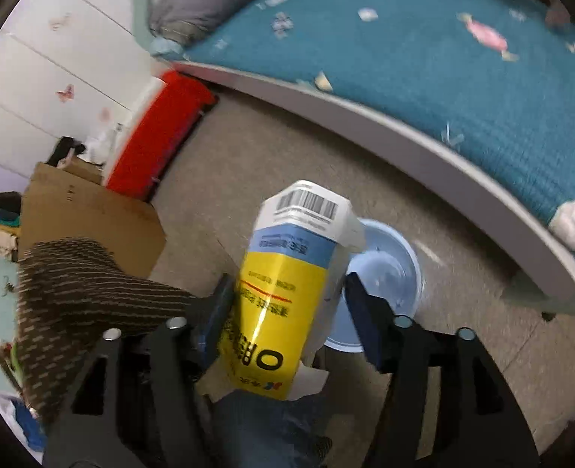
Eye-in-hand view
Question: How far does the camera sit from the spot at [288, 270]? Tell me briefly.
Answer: The camera sees the spot at [288, 270] at a depth of 9.6 cm.

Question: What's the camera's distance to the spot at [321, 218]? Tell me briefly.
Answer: The camera sees the spot at [321, 218] at a depth of 10.4 cm.

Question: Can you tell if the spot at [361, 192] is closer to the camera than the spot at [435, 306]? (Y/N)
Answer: N

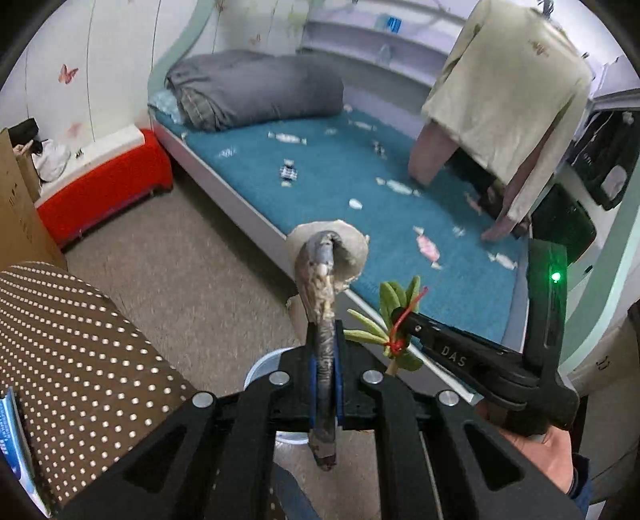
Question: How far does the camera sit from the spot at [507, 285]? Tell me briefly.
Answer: The camera sees the spot at [507, 285] at a depth of 66.6 cm.

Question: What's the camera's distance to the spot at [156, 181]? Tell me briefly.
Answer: The camera sees the spot at [156, 181] at a depth of 105.1 cm.

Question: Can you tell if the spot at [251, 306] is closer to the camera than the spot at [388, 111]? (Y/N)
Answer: Y

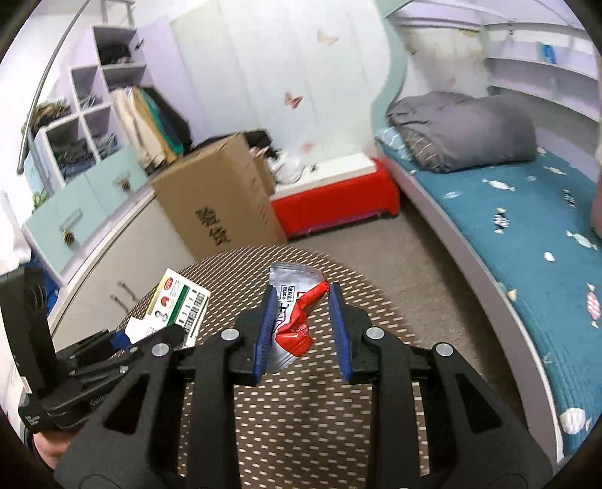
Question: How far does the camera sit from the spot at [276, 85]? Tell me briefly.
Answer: The camera sees the spot at [276, 85] at a depth of 130.6 cm.

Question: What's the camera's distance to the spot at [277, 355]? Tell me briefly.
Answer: The camera sees the spot at [277, 355] at a depth of 9.7 cm.

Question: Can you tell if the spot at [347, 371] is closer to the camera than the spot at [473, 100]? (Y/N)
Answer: Y

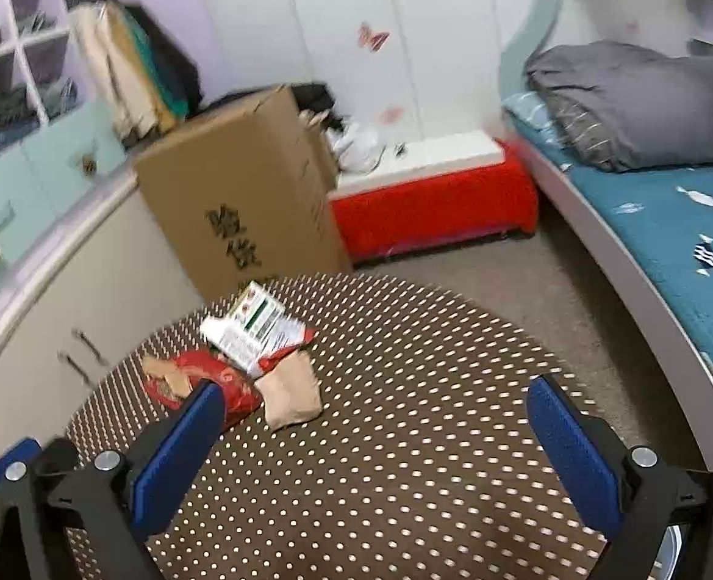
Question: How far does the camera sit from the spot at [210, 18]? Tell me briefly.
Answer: The camera sees the spot at [210, 18] at a depth of 117.1 cm.

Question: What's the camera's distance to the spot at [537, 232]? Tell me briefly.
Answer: The camera sees the spot at [537, 232] at a depth of 144.7 cm.

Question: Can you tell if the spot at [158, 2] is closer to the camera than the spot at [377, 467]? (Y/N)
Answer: N

